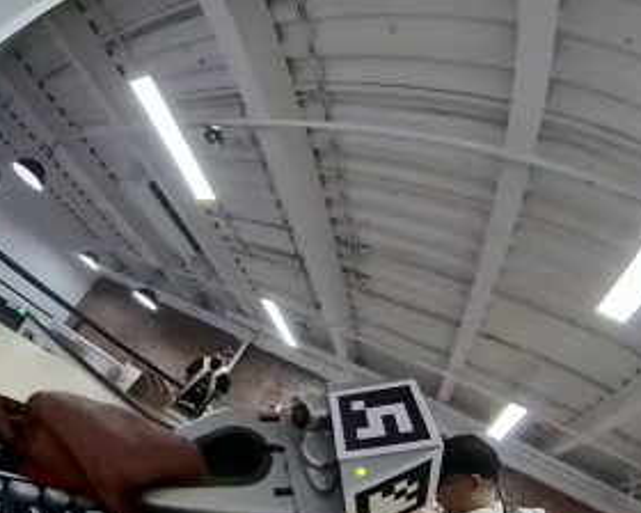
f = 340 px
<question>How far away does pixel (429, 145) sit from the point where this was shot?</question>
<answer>Looks like 96.6 inches.</answer>
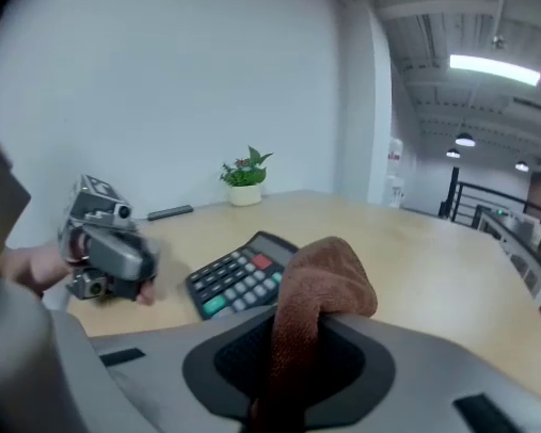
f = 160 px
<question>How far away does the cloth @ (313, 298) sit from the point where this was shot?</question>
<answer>Looks like 3.3 inches.</answer>
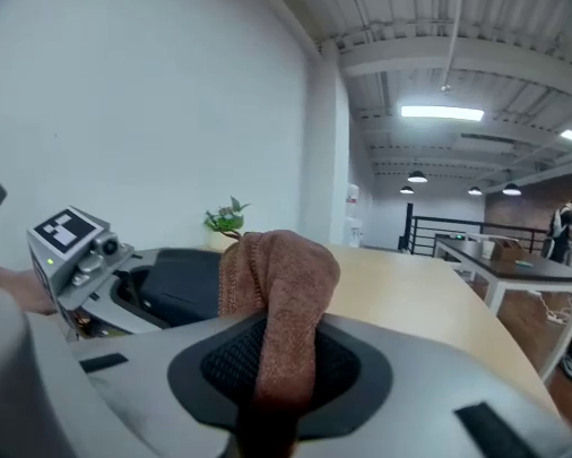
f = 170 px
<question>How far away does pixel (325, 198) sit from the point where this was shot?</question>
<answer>Looks like 59.1 inches.</answer>
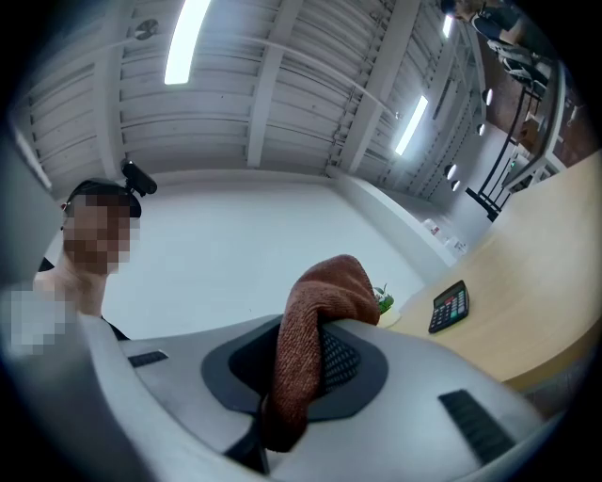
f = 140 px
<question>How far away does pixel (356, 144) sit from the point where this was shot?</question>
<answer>Looks like 76.7 inches.</answer>
